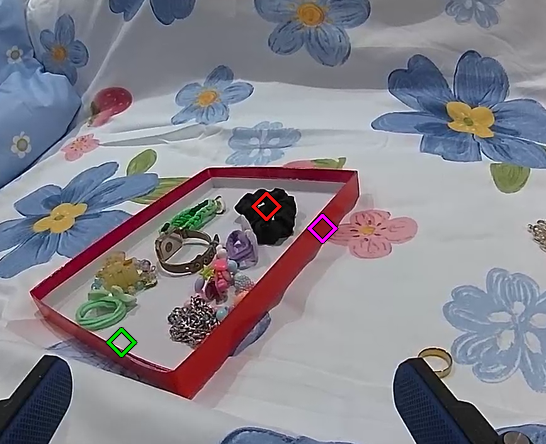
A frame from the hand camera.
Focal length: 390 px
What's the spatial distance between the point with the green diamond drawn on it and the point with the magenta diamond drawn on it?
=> The point with the green diamond drawn on it and the point with the magenta diamond drawn on it are 19.4 cm apart.
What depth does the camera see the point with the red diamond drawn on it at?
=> From where the picture was taken, the point with the red diamond drawn on it is about 37.5 cm away.
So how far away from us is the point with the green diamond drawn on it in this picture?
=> The range from the camera to the point with the green diamond drawn on it is 27.3 cm.
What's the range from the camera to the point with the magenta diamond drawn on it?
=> The distance from the camera to the point with the magenta diamond drawn on it comes out to 34.0 cm.
